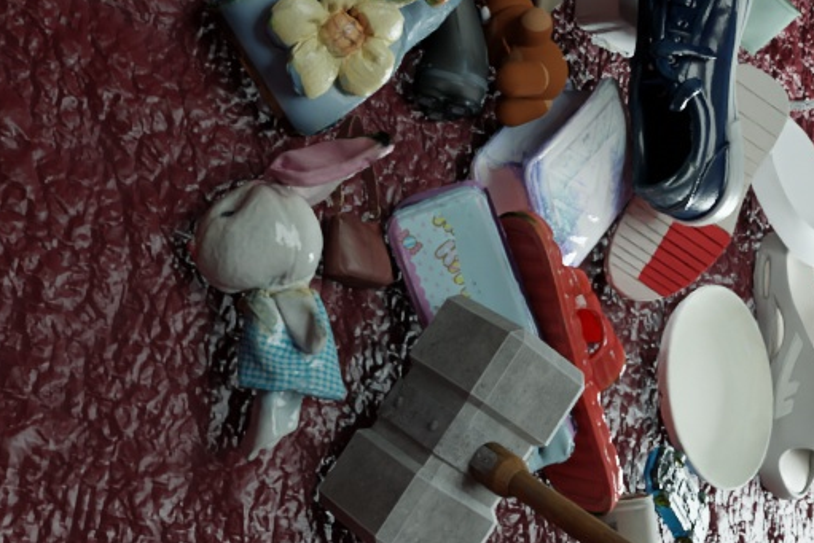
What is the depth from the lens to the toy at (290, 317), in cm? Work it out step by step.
Edge pixels: (315, 143), (253, 459)
Physical size across the line of sight ≈ 19.6 cm
Apparent size = √((315 - 253)² + (459 - 143)²) = 322 px
Focal length ≈ 1460 px
Depth = focal length · physical size / apparent size = 1460 · 19.6 / 322 = 88.9 cm
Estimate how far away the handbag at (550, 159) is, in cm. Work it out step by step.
Edge pixels: (472, 177), (617, 83)
Physical size across the line of sight ≈ 13.7 cm
Apparent size = √((617 - 472)² + (177 - 83)²) = 173 px
Depth = focal length · physical size / apparent size = 1460 · 13.7 / 173 = 115.6 cm
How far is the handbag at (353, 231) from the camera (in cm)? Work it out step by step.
Edge pixels: (378, 132), (383, 289)
Physical size across the line of sight ≈ 10.7 cm
Apparent size = √((383 - 378)² + (289 - 132)²) = 157 px
Depth = focal length · physical size / apparent size = 1460 · 10.7 / 157 = 99.5 cm
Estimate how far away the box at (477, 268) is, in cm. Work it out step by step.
Edge pixels: (425, 190), (540, 470)
Physical size across the line of sight ≈ 21.3 cm
Apparent size = √((540 - 425)² + (470 - 190)²) = 303 px
Depth = focal length · physical size / apparent size = 1460 · 21.3 / 303 = 102.6 cm
